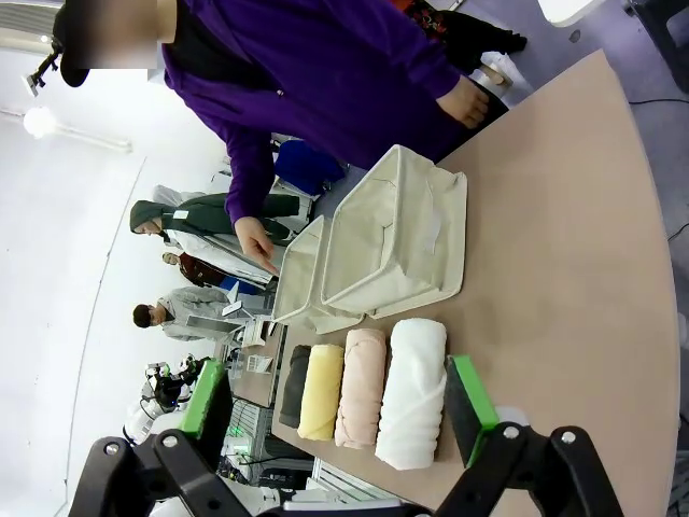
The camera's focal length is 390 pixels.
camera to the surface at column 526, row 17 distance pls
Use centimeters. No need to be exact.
177

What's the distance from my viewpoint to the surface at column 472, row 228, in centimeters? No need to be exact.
58

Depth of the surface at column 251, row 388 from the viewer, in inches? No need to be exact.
90

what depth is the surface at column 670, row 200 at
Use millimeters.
962

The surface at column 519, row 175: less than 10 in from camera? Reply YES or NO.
NO

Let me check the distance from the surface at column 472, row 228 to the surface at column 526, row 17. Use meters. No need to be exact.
2.02

